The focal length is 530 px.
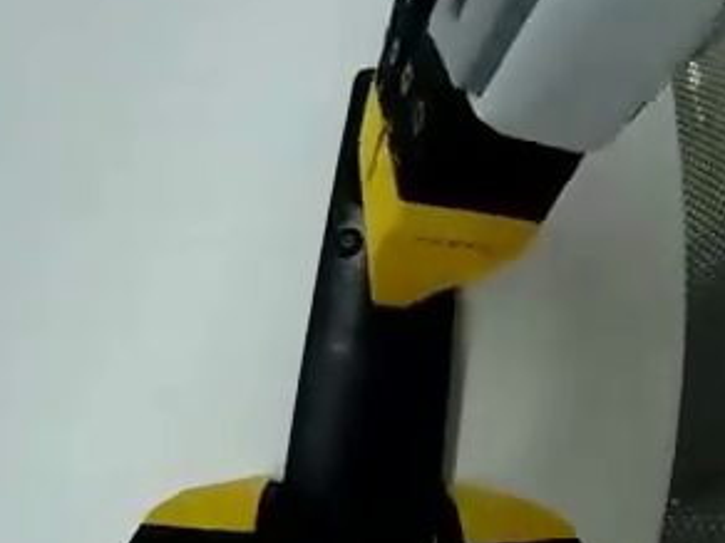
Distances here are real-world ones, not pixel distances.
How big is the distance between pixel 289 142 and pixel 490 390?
0.103 meters

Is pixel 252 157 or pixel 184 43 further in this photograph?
pixel 184 43

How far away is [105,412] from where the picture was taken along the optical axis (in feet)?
0.454

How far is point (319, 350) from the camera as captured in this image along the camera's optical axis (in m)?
0.138

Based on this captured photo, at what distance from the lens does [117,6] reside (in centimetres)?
20.5

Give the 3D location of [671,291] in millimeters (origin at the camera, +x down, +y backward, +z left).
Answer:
(8, -150, -101)

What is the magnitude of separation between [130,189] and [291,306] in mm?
72

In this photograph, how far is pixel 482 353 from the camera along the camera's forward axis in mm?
144

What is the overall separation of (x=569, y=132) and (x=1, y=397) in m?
0.173

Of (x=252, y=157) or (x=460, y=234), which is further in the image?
(x=252, y=157)

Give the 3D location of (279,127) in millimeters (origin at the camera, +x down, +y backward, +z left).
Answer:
(-50, -176, 29)

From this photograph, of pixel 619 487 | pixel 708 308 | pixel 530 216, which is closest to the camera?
pixel 530 216

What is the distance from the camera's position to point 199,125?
6.94 inches

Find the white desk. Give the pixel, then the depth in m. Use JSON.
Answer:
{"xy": [16, 207], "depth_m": 0.163}

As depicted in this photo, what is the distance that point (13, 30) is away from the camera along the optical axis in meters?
0.201

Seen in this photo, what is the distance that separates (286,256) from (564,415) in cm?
9.4

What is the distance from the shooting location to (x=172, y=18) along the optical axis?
0.199 metres

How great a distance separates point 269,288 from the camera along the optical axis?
0.154 metres
